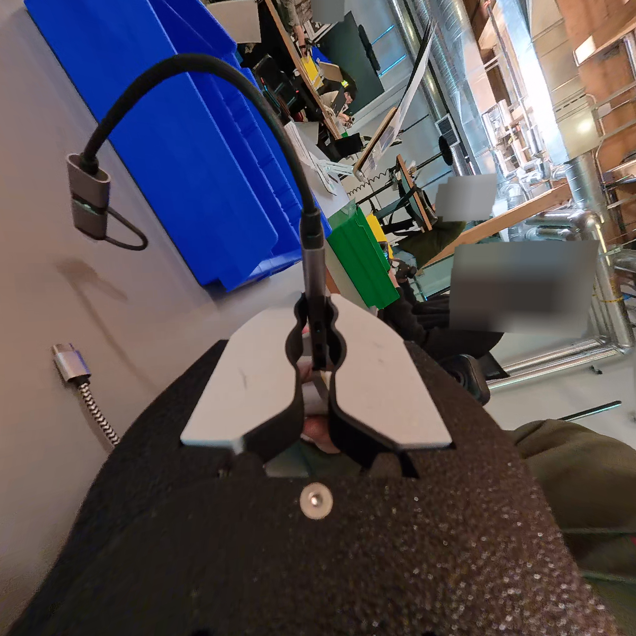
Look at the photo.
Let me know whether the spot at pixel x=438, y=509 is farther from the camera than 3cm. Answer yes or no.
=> Yes
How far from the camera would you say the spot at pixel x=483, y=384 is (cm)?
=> That's 22.1cm.
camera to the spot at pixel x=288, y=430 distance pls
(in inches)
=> The camera is 2.8in from the spot at pixel x=288, y=430.
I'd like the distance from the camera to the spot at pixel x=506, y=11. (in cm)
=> I'd estimate 256.7cm.
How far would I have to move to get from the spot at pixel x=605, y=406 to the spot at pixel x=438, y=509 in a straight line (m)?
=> Roughly 2.073m.
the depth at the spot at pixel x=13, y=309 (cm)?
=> The spot at pixel x=13, y=309 sits about 14.0cm away.
